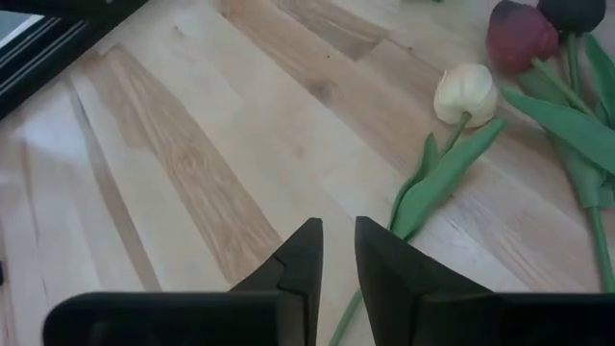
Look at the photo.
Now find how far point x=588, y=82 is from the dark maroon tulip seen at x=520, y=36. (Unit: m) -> 0.050m.
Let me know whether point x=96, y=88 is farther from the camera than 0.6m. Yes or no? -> No.
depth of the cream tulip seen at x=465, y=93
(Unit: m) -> 0.186m.
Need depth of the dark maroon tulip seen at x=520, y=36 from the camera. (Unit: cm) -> 18.8cm.
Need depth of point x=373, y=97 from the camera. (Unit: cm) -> 23.2cm.
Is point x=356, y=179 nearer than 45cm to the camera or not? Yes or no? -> Yes.
